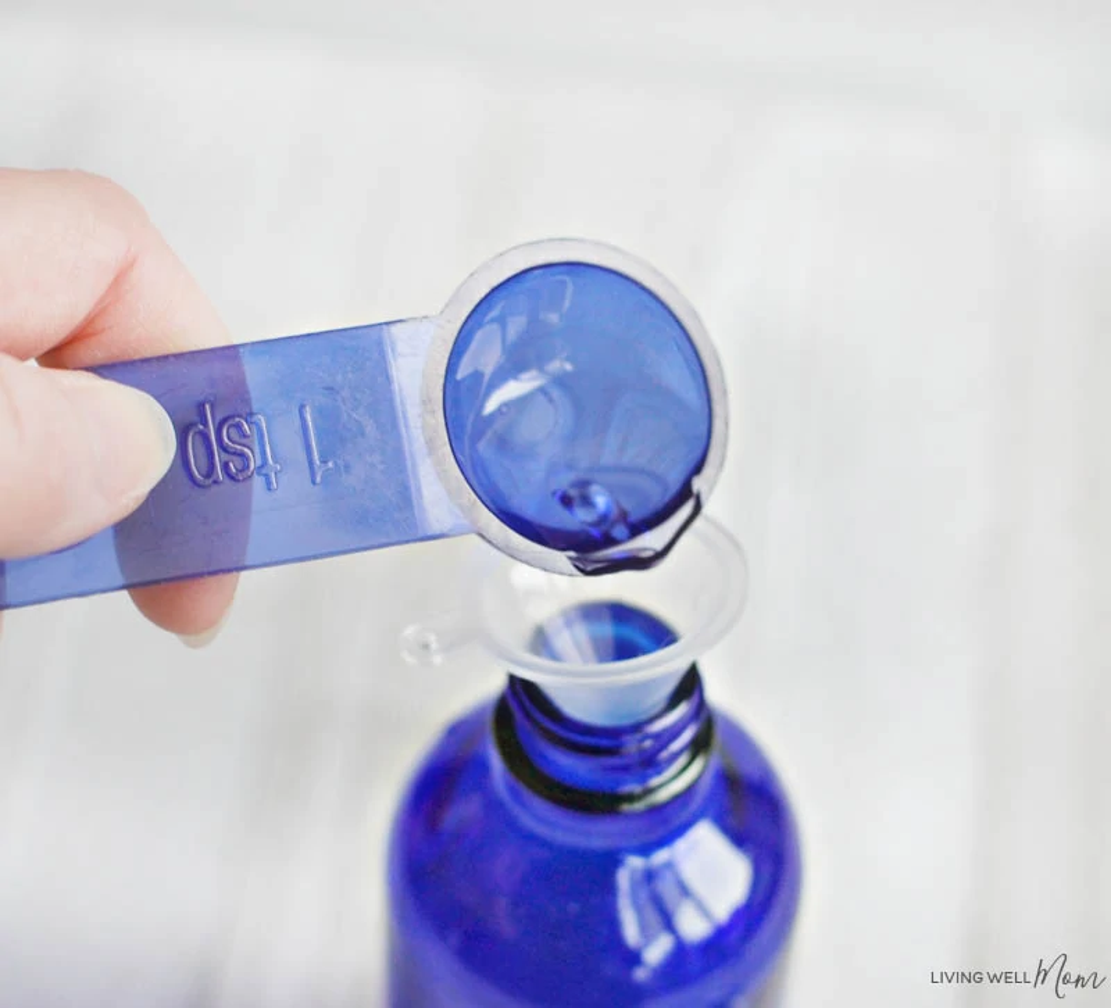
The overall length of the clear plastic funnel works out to 36 mm.
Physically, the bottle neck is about 21 mm in length.
